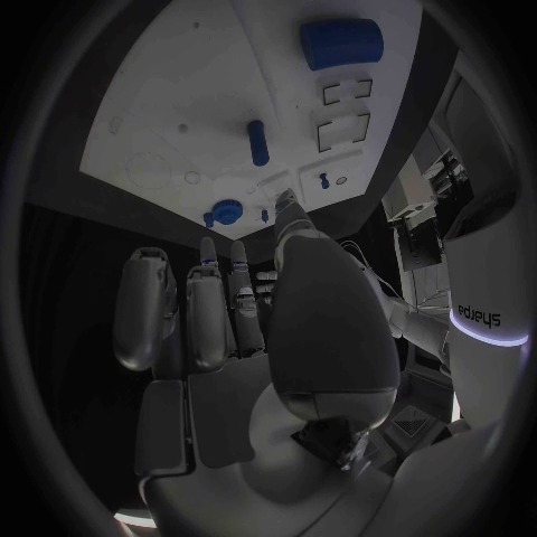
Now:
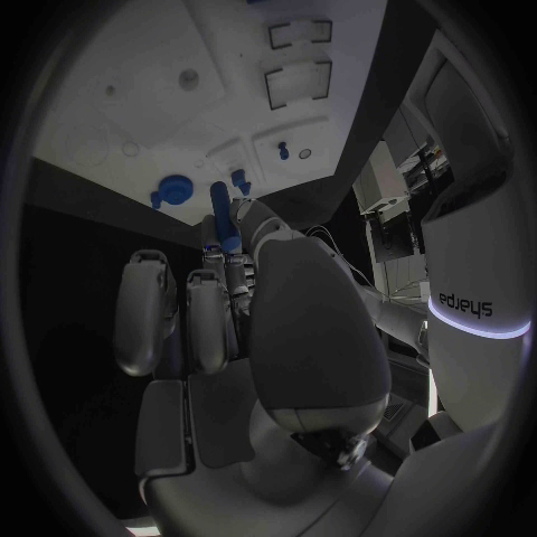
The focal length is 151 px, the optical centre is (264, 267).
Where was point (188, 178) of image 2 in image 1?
[239, 202]
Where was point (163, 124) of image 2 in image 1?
[226, 160]
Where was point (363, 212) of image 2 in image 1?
[390, 219]
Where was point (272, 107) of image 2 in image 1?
[320, 151]
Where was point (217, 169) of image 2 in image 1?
[266, 195]
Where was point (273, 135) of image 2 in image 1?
[316, 168]
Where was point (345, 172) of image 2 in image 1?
[374, 193]
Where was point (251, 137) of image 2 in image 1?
[297, 169]
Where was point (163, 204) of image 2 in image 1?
[216, 223]
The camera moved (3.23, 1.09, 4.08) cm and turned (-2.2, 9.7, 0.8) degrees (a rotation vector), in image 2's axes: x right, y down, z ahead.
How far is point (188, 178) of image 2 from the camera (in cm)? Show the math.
Same point in image 1: (239, 202)
Lens distortion: too large to triangulate
Depth ≈ 21.5 cm
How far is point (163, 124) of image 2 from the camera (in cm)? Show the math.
Same point in image 1: (226, 160)
Lens distortion: too large to triangulate
Depth ≈ 11.2 cm
